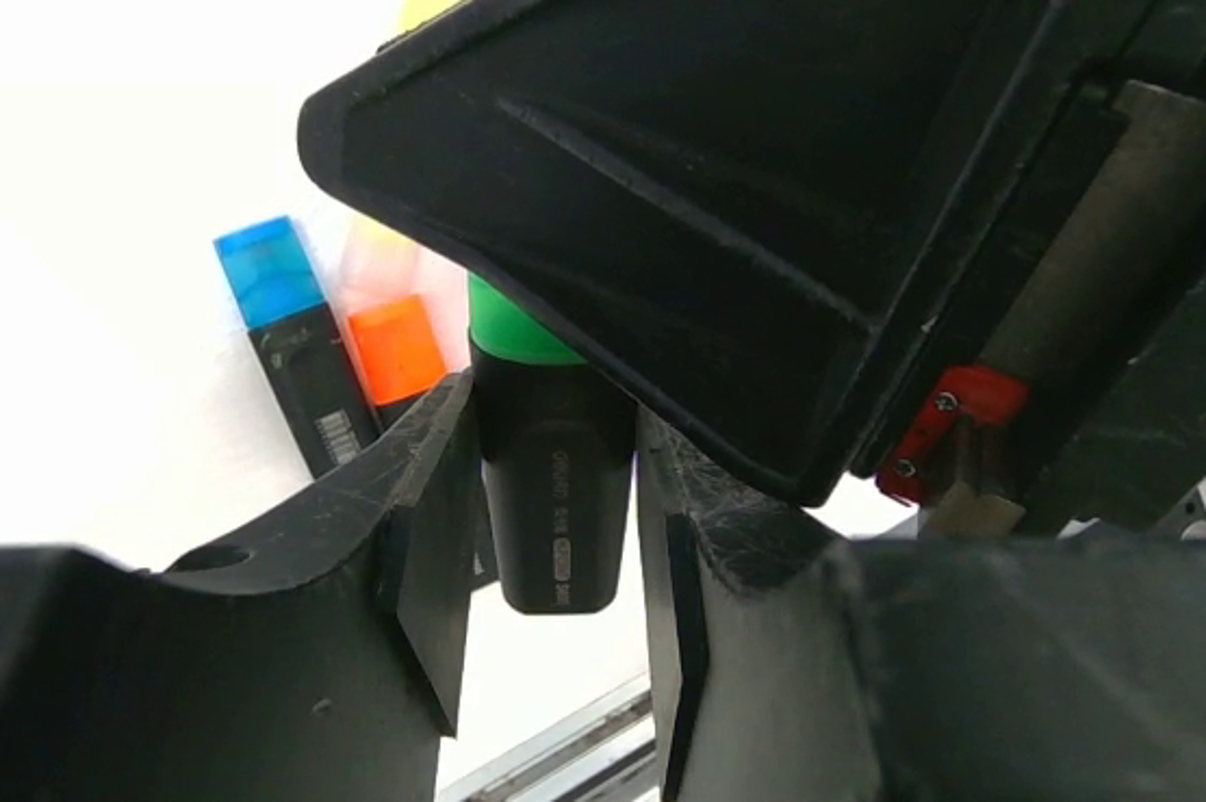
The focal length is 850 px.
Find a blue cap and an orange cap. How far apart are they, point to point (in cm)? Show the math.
Blue cap: pixel (267, 267), depth ≈ 27.6 cm
Orange cap: pixel (402, 365), depth ≈ 28.9 cm
Gap in the image plane ≈ 5.3 cm
Depth gap = 28.9 - 27.6 = 1.3 cm
Total distance = sqrt(gap in the image plane^2 + depth gap^2) = sqrt(5.3^2 + 1.3^2) = 5.5 cm
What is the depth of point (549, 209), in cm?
9.9
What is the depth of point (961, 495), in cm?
7.8
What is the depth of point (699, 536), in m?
0.080
